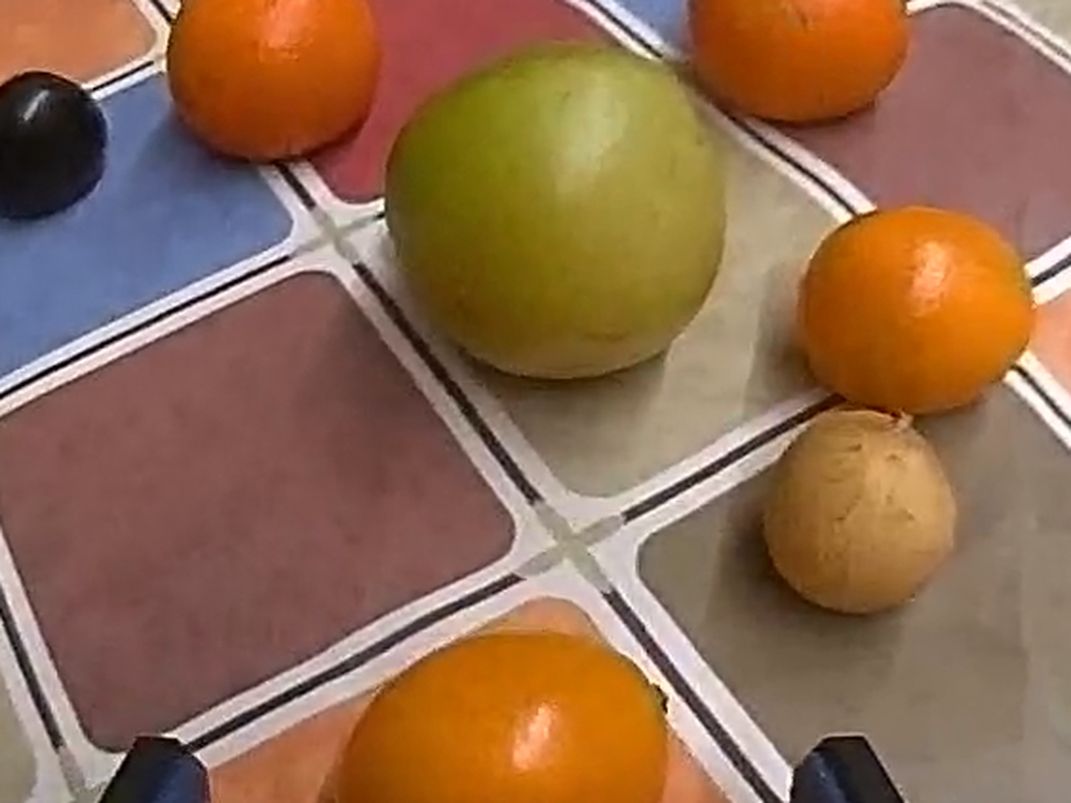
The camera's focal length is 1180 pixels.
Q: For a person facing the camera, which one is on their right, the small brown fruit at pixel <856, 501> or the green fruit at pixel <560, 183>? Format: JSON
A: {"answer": "the green fruit"}
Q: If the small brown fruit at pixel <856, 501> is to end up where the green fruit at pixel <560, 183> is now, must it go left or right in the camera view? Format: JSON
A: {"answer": "left"}
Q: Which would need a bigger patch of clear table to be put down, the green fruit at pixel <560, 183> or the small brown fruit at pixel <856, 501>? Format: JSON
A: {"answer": "the green fruit"}
